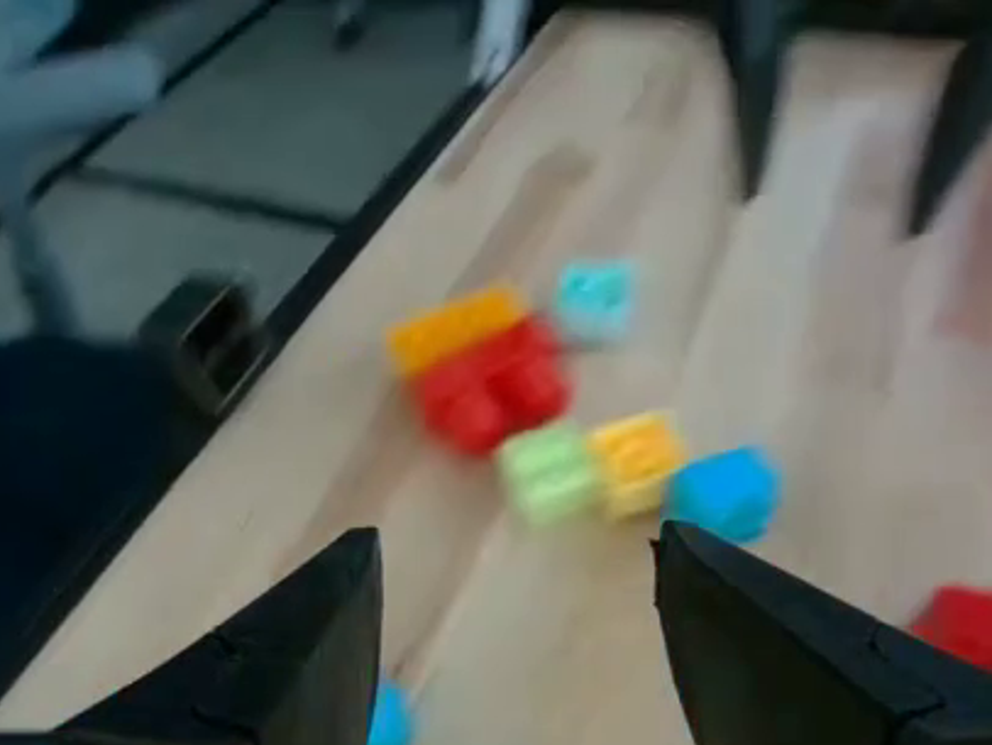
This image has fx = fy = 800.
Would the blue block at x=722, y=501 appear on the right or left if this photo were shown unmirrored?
right
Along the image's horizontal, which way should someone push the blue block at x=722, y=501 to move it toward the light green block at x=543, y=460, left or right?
left
